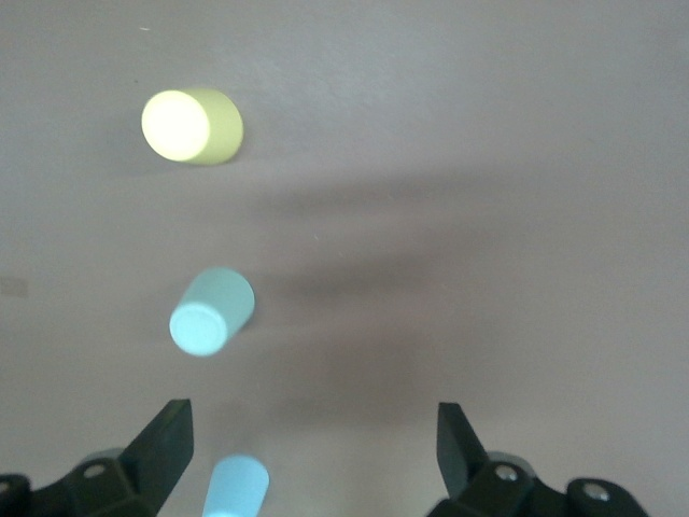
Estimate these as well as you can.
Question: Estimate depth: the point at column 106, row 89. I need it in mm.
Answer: about 412 millimetres

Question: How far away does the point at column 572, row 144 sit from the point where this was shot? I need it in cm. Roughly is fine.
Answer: about 43 centimetres

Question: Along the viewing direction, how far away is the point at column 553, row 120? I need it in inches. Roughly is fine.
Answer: about 17 inches

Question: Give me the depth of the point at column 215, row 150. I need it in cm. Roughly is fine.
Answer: about 38 centimetres

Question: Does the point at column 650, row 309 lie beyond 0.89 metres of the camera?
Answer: no

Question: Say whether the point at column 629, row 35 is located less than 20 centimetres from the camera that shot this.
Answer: no

